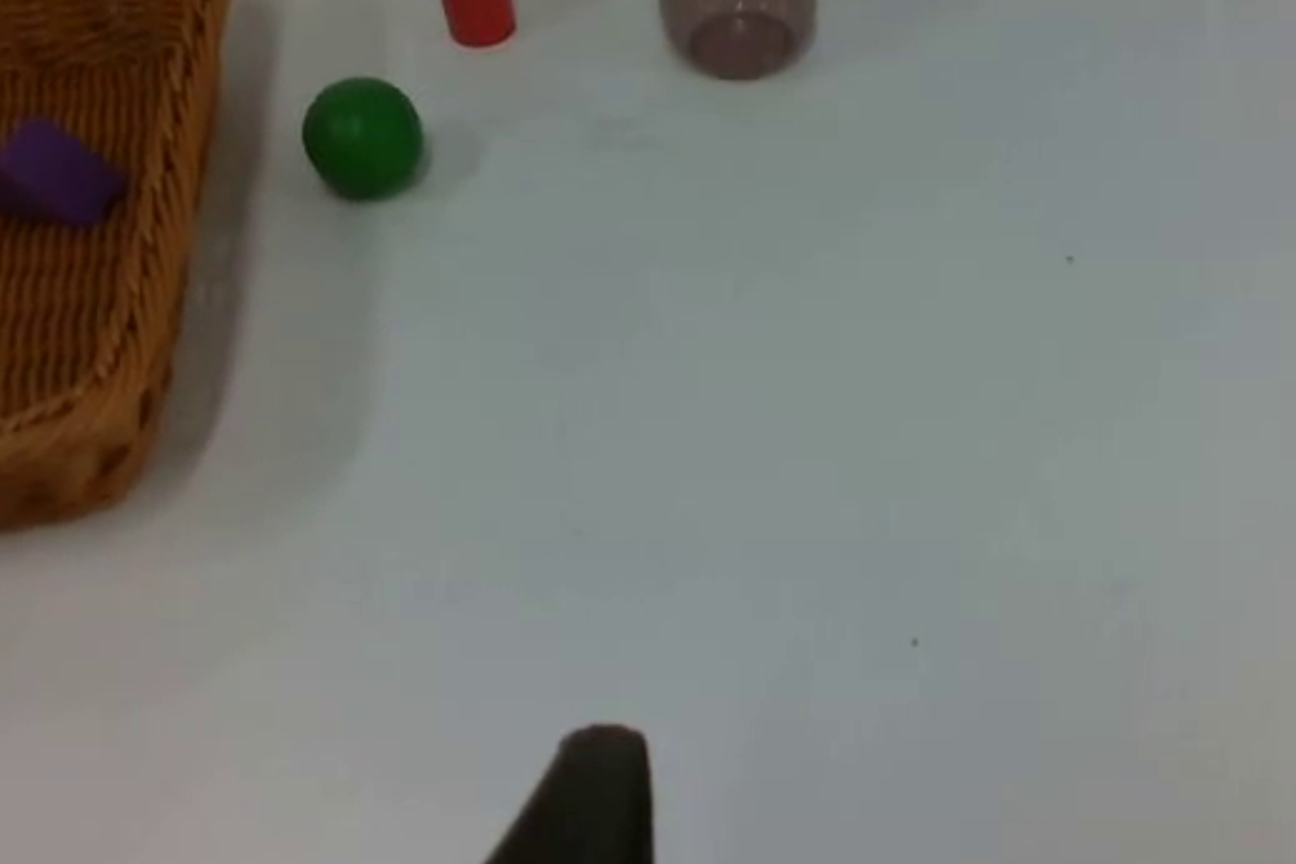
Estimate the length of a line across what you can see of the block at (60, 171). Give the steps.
True size ~ 3.5 cm
Opposite edges: (27, 220), (81, 142)
Apparent size = sqrt((81 - 27)**2 + (220 - 142)**2) = 95 px
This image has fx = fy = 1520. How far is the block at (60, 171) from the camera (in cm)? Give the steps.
Distance from the camera = focal length * true size / apparent size = 1520 * 3.5 / 95 = 56.0 cm
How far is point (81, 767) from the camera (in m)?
0.438
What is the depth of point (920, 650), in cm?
44.1
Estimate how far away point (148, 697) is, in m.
0.451
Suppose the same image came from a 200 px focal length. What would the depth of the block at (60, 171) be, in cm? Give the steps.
Distance from the camera = focal length * true size / apparent size = 200 * 3.5 / 95 = 7.4 cm
